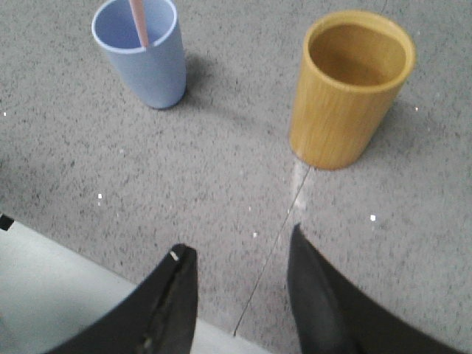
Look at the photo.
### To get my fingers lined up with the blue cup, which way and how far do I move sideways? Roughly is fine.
Left by 9 cm

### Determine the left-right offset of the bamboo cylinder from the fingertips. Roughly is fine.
Right by 8 cm

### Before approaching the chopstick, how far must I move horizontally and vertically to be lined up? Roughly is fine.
Left by 7 cm, up by 8 cm

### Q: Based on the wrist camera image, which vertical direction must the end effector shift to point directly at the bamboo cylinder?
Up

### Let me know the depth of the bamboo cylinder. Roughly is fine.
Around 26 cm

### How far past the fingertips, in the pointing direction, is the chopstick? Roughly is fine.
Around 18 cm

